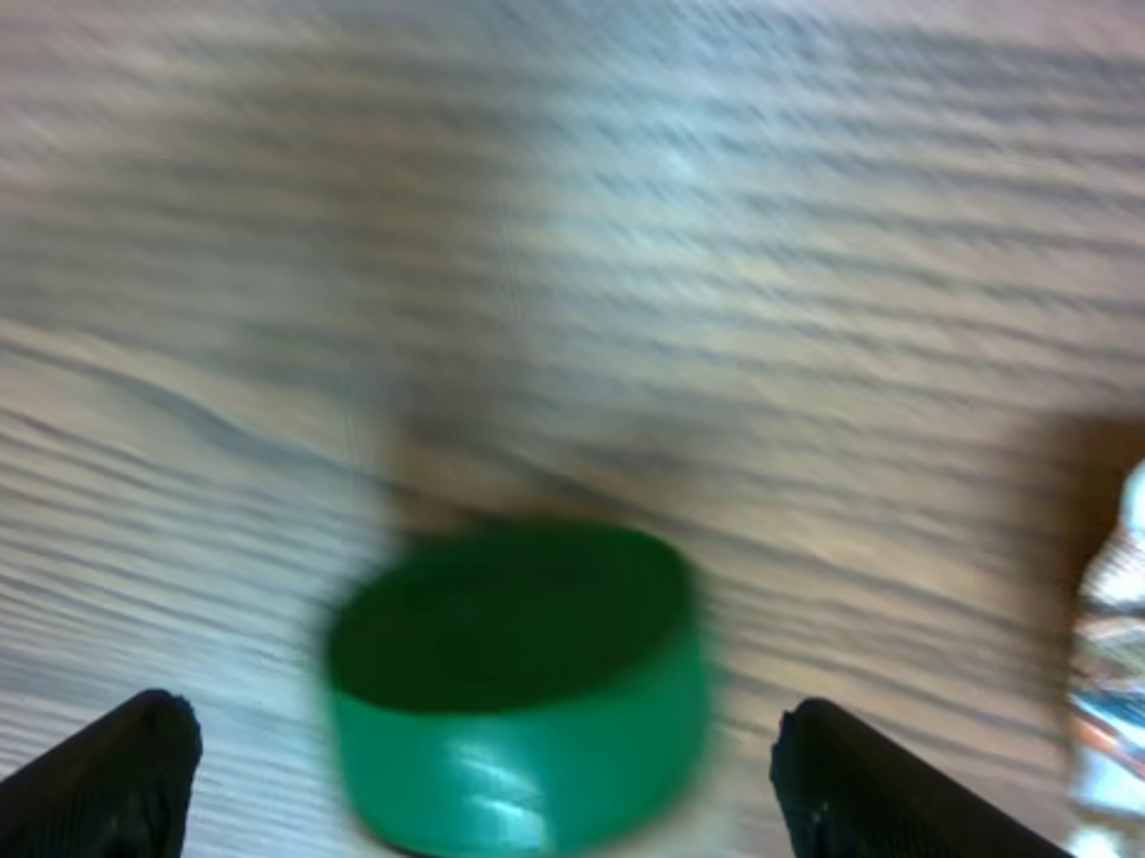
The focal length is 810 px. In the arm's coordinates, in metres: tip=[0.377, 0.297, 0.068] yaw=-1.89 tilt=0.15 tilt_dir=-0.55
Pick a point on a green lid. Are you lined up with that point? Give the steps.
Green lid: pixel (574, 720)
Spot straight below the gripper: (482, 529)
Error right in the picture ≈ 0.014 m
Error up in the picture ≈ -0.013 m
Picture right, in the arm's axes = (cos(yaw), sin(yaw)) = (cos(-1.89), sin(-1.89)) = (-0.314, -0.949)
Picture up, in the arm's axes = (-sin(yaw), cos(yaw)) = (0.949, -0.314)
Move = error right · picture right + error up · picture up = 0.014 · (-0.314, -0.949) + (-0.013) · (0.949, -0.314) = (-0.017, -0.009) m
New position = tip + move = (0.377, 0.297) + (-0.017, -0.009) = (0.360, 0.288) m
Distance to move = √((-0.017)² + (-0.009)²) = 0.019 m
Lined up (within 0.02 m)? 0.019 < 0.02, so yes
